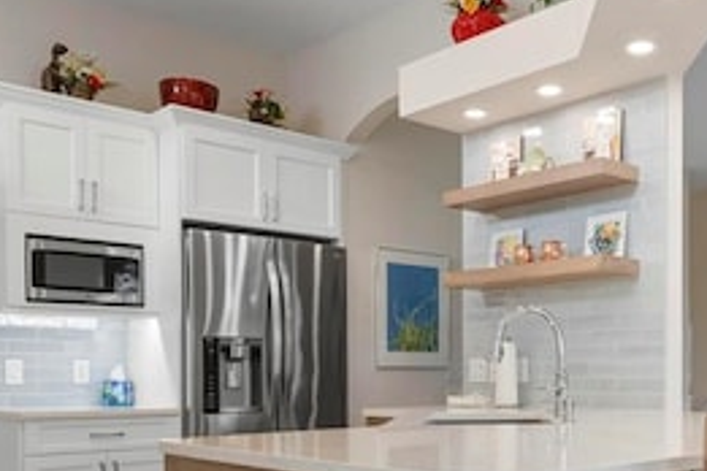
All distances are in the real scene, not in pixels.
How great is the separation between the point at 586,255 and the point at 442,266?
220cm

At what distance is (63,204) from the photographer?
4459 mm

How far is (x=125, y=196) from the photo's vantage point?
4.64m

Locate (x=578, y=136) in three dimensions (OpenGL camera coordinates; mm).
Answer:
(1010, 438, -3896)

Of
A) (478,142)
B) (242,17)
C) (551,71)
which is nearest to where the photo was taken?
(551,71)

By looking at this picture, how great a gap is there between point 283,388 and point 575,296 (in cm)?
169

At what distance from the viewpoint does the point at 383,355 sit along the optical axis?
549 cm

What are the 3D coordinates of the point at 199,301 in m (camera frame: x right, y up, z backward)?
(-0.74, -0.35, -4.53)

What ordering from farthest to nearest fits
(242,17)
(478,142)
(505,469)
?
1. (242,17)
2. (478,142)
3. (505,469)

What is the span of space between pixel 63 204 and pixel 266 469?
2975 millimetres

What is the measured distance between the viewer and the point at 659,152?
3575mm

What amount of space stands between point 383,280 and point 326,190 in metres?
0.71

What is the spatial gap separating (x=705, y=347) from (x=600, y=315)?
563cm

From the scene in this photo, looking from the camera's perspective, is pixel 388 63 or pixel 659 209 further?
pixel 388 63

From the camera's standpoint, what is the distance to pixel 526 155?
157 inches

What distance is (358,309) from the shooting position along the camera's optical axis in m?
5.41

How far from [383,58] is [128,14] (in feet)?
4.49

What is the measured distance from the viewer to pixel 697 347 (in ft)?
28.7

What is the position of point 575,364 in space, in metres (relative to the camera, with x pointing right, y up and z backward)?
(1.00, -0.58, -3.82)

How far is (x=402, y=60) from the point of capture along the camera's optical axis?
4891 millimetres

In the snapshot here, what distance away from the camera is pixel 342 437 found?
2.14m

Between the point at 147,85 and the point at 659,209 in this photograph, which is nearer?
the point at 659,209

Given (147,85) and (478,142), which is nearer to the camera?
(478,142)
